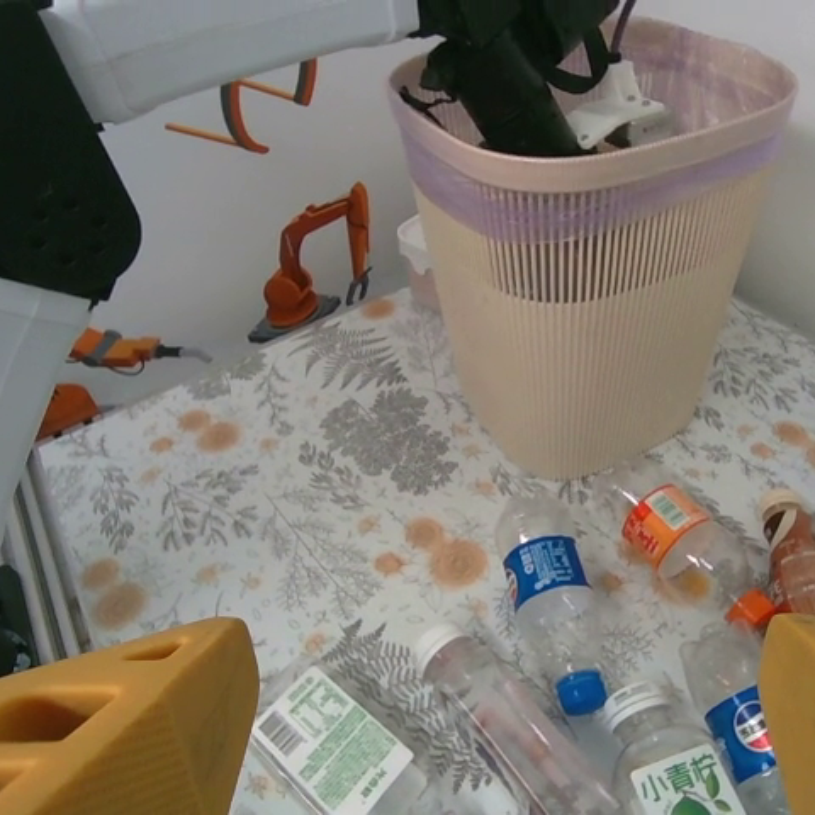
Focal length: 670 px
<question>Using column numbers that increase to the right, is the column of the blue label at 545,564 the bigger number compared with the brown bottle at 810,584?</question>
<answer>no</answer>
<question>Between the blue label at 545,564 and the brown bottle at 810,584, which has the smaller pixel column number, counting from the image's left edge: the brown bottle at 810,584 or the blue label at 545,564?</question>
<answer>the blue label</answer>
